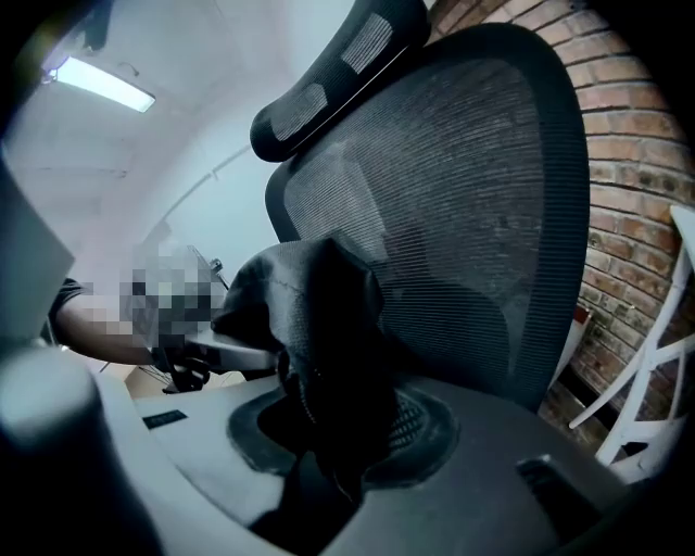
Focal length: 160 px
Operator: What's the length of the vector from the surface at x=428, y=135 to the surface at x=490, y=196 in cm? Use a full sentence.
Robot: In the real scene, the surface at x=428, y=135 and the surface at x=490, y=196 are separated by 8.5 centimeters, point to point.
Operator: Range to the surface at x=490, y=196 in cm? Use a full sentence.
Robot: The surface at x=490, y=196 appears at a camera distance of 10.9 centimeters.
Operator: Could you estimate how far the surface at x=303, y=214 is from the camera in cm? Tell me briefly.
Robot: The surface at x=303, y=214 is at a depth of 30.5 centimeters.
